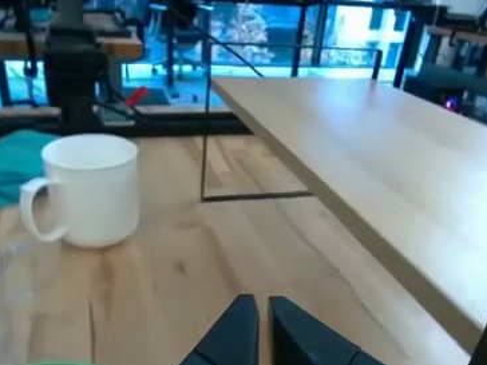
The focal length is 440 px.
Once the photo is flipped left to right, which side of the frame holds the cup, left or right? right
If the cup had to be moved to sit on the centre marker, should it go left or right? right
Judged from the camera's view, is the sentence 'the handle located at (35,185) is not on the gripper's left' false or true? false
